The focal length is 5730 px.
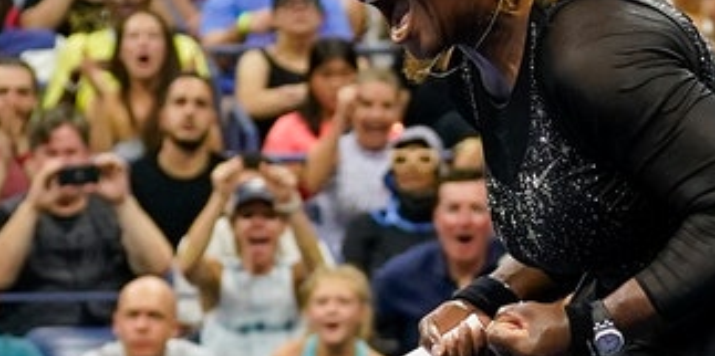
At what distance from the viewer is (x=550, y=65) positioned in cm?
842

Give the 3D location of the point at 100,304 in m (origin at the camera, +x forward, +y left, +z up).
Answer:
(17.33, 0.78, -0.38)

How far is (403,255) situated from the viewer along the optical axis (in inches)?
668

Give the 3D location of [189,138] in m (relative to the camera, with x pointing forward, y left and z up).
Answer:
(18.03, 0.53, 0.13)

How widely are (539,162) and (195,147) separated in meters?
9.49

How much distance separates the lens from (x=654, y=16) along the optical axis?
845cm

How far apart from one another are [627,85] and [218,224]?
9276mm

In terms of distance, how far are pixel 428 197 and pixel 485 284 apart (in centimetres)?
827

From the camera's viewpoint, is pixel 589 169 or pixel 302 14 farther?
pixel 302 14

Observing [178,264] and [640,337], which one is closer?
[640,337]

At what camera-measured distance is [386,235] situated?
17.5 metres

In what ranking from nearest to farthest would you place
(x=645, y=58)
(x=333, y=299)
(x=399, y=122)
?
(x=645, y=58), (x=333, y=299), (x=399, y=122)

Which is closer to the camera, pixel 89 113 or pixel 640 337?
pixel 640 337

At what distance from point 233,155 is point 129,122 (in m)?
0.66

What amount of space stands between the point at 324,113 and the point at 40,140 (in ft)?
5.19

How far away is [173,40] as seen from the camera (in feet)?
61.9

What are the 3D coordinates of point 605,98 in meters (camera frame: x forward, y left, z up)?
(8.23, -0.36, 0.11)

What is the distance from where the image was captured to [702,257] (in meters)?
8.24

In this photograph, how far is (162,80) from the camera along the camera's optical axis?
18650 mm

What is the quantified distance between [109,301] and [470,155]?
1.24m

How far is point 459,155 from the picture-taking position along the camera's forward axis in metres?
17.7

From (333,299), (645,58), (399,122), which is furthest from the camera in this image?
(399,122)

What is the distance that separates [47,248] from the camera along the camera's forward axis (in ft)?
57.1
